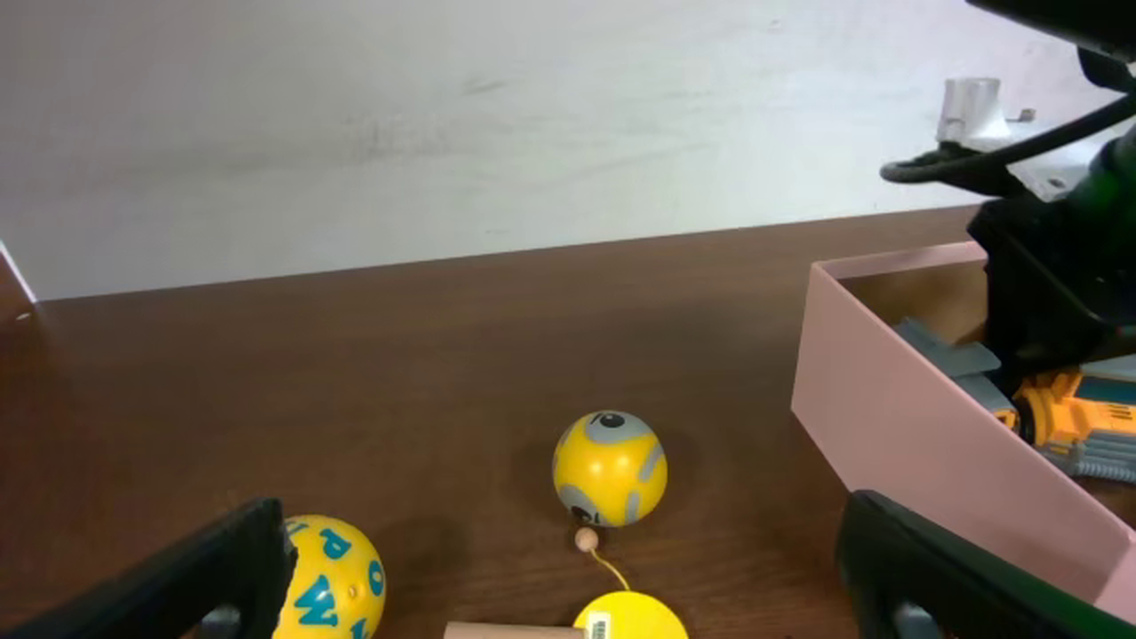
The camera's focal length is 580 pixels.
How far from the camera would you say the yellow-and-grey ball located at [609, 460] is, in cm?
That's 26.8 centimetres.

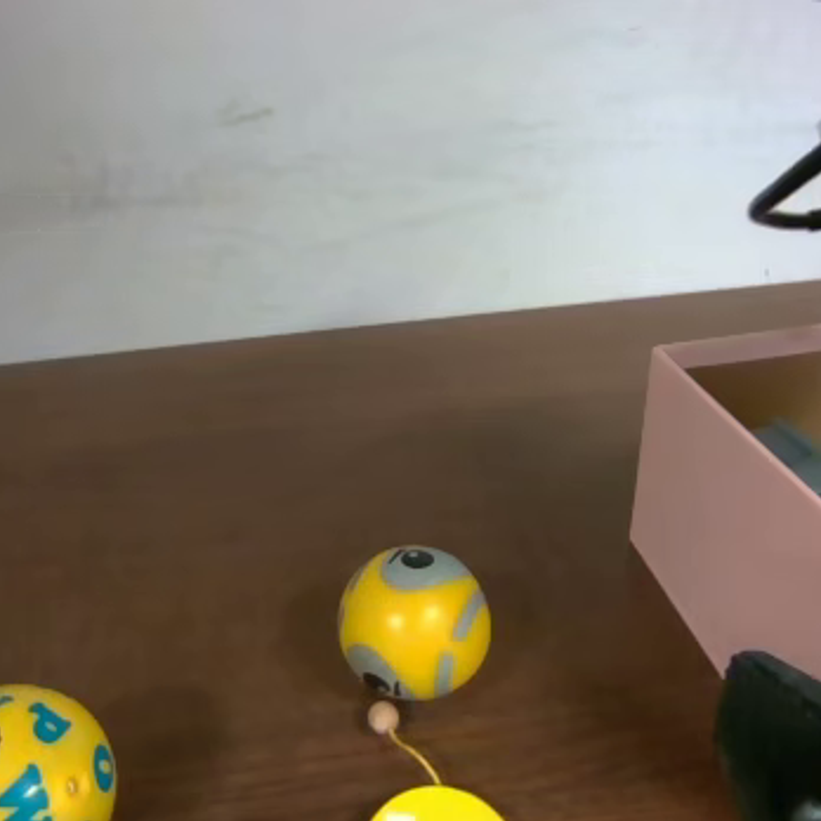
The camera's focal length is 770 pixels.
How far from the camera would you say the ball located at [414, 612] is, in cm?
That's 27.0 centimetres.

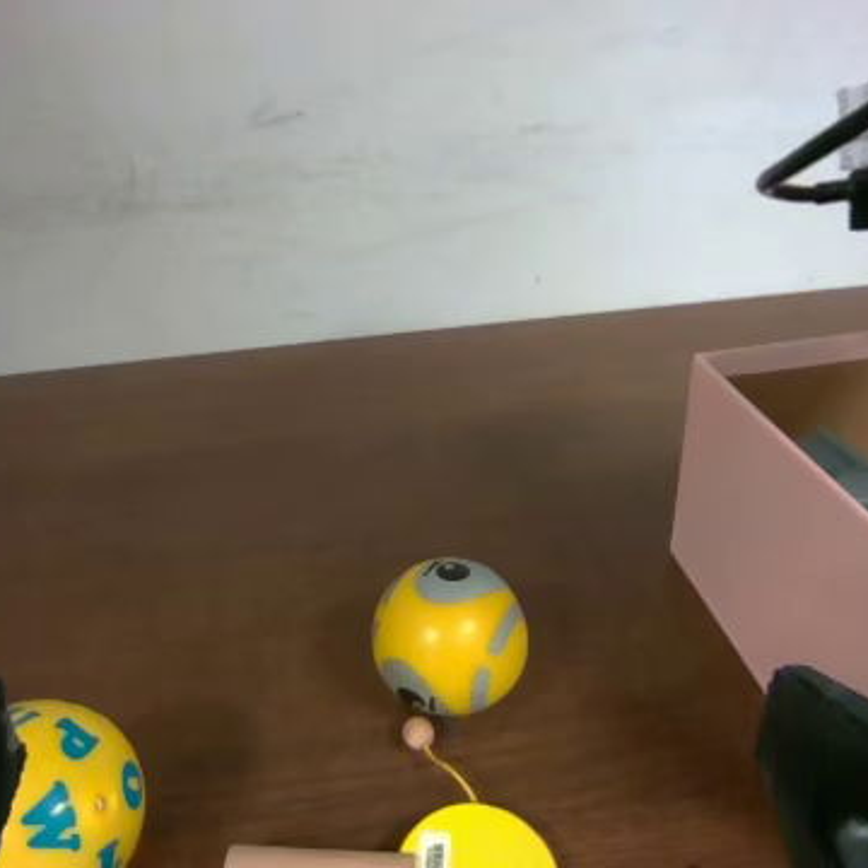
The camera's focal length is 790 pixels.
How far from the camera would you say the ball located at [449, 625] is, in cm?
That's 27.0 centimetres.

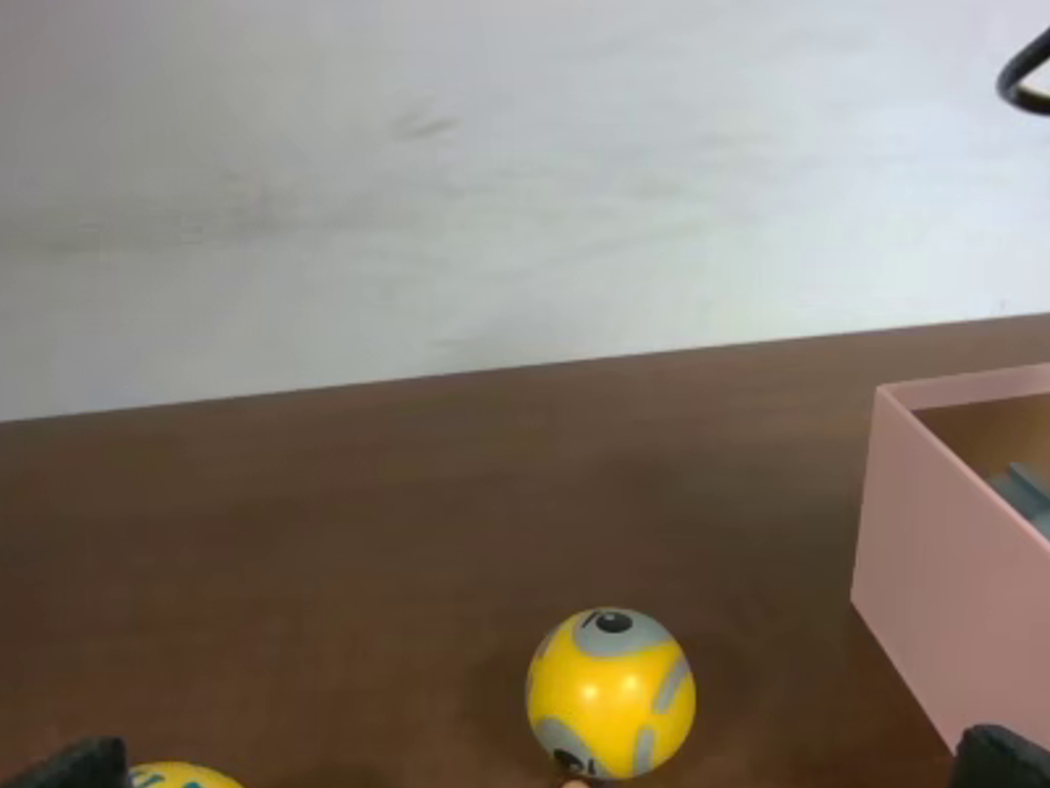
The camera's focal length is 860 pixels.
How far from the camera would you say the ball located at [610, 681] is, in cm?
That's 27.0 centimetres.

